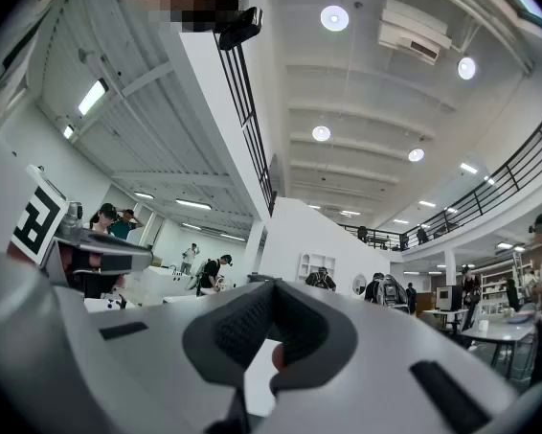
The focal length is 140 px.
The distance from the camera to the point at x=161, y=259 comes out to 5.97 meters.
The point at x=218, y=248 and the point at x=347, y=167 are 7.60 meters apart.
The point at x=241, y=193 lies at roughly 2.70 meters from the camera.
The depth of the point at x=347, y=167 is 6.50 meters.
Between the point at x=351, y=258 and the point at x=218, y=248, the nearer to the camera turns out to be the point at x=351, y=258.
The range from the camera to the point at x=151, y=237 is 6.20 meters.
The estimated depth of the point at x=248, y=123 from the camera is 2.42 meters.
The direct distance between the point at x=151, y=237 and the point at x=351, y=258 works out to 8.85 meters.
